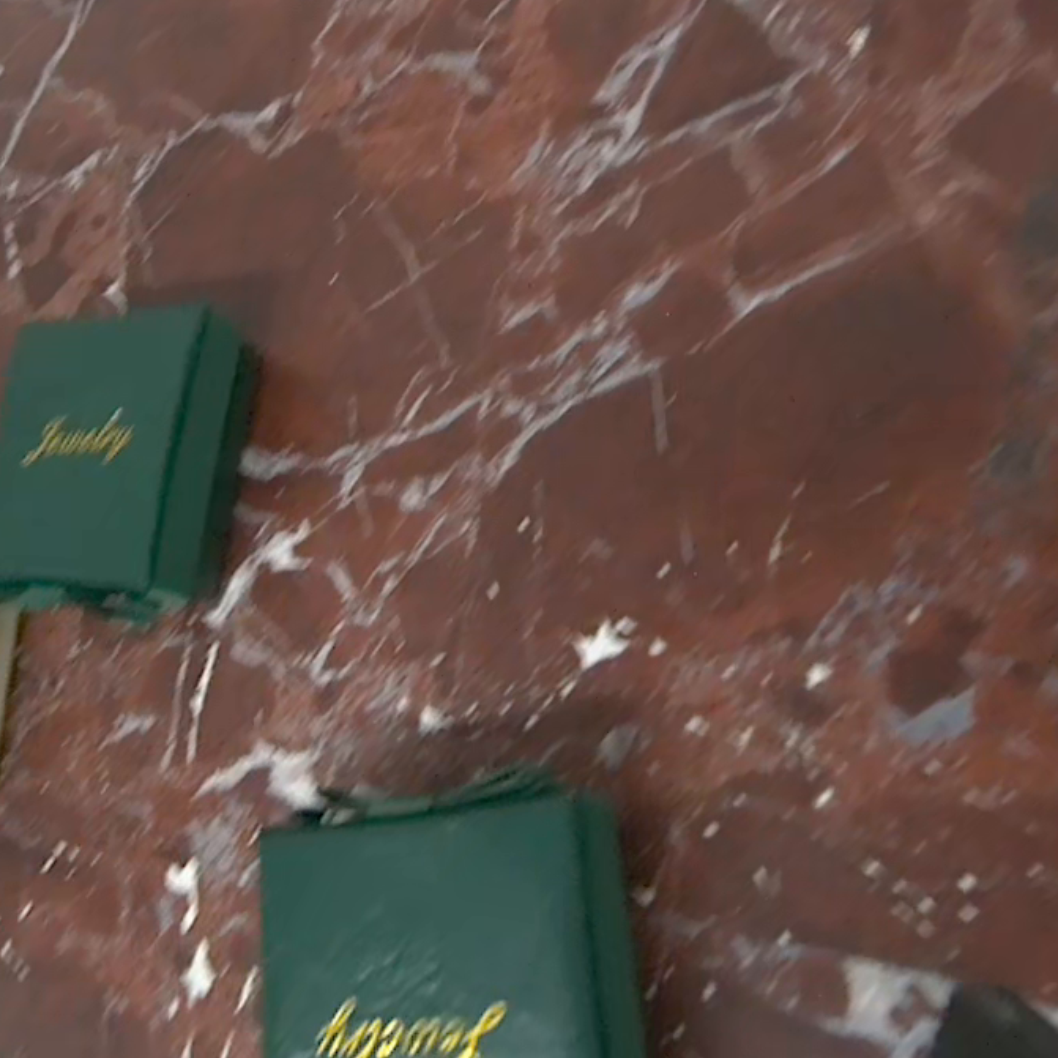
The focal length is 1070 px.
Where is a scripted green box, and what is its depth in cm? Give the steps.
Pixel: (103, 510)
Opposite edges: (84, 603), (138, 310)
Apparent size = sqrt((138 - 84)^2 + (603 - 310)^2) = 298 px
Physical size: about 8.8 cm
Depth = focal length * physical size / apparent size = 1070 * 8.8 / 298 = 31.6 cm
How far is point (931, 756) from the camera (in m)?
0.229
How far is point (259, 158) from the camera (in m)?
0.391
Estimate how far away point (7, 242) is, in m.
0.451
